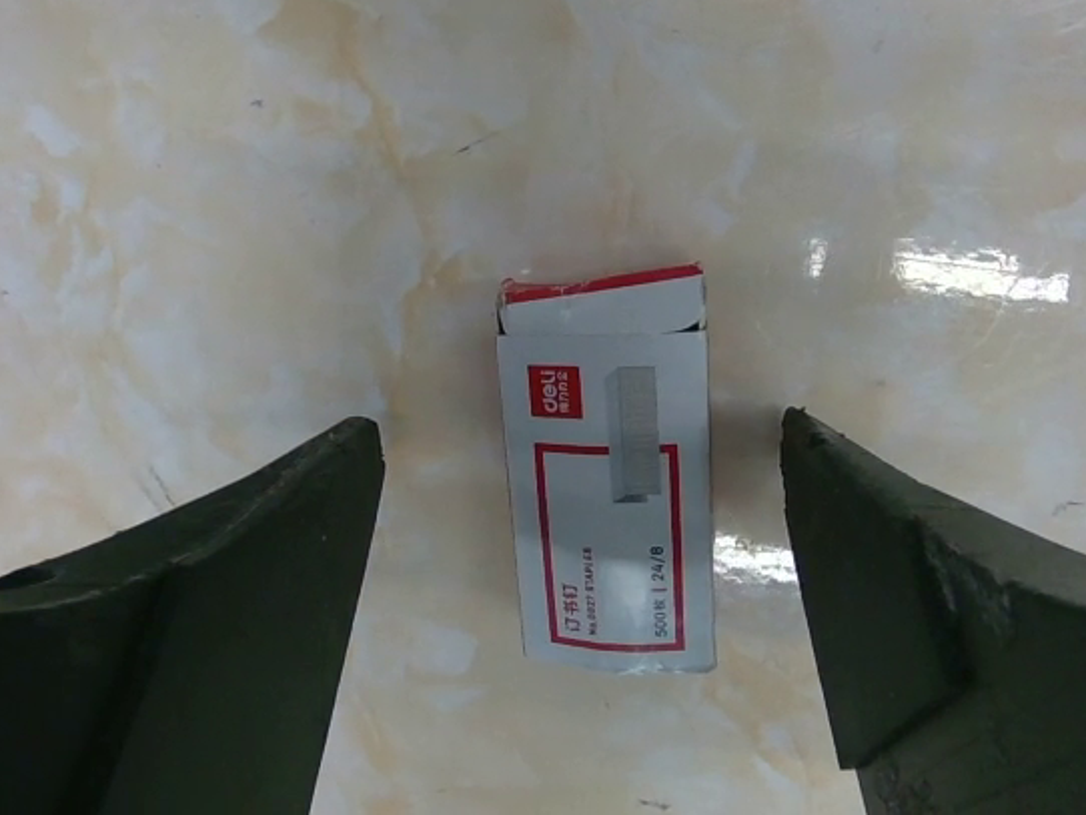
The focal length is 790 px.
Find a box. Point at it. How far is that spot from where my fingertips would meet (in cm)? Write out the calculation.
Where the fingertips would meet: pixel (576, 436), depth ≈ 14.9 cm
Box: pixel (604, 359), depth ≈ 14.2 cm
Ahead = object depth − fingertip depth = 14.2 − 14.9 = -0.7 cm
Right of the fingertips ≈ 0.5 cm
Down from the fingertips ≈ -1.5 cm
Total distance = √(ahead² + right² + down²) = √((-0.7)² + 0.5² + (-1.5)²) = 1.7 cm
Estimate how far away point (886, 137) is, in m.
0.136
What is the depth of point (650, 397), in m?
0.142
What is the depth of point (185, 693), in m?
0.078
